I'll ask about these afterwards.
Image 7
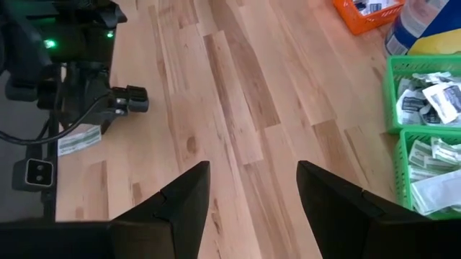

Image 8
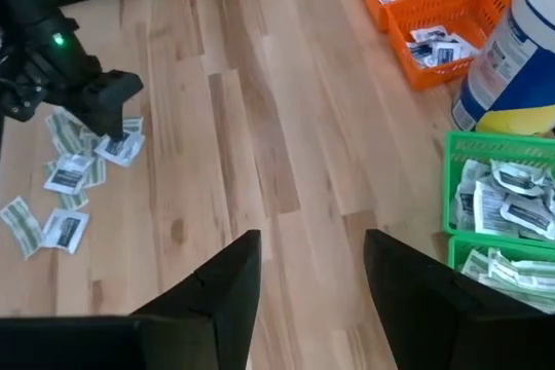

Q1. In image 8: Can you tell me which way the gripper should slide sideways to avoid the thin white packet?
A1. Left.

